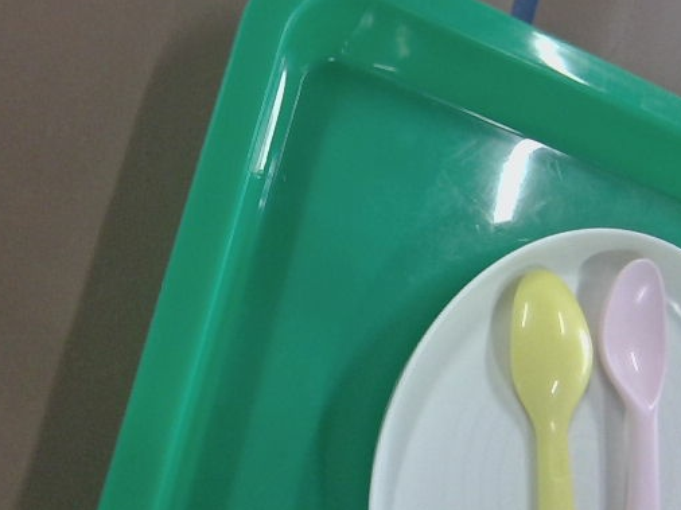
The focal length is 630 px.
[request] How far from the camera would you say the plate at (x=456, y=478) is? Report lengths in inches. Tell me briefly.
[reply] The distance between the lens and the plate at (x=456, y=478) is 8.3 in.
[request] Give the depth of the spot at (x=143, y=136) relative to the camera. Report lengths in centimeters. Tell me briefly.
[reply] In camera coordinates, the spot at (x=143, y=136) has a depth of 19.5 cm.
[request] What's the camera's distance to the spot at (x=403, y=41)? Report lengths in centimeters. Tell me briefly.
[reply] Seen from the camera, the spot at (x=403, y=41) lies at a depth of 19.8 cm.
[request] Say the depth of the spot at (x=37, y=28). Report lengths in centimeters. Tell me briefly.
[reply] Seen from the camera, the spot at (x=37, y=28) lies at a depth of 18.8 cm.
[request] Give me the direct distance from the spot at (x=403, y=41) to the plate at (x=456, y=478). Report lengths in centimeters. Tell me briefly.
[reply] The 3D distance between the spot at (x=403, y=41) and the plate at (x=456, y=478) comes to 14.6 cm.
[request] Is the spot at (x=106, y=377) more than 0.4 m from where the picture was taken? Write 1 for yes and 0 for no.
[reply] 0
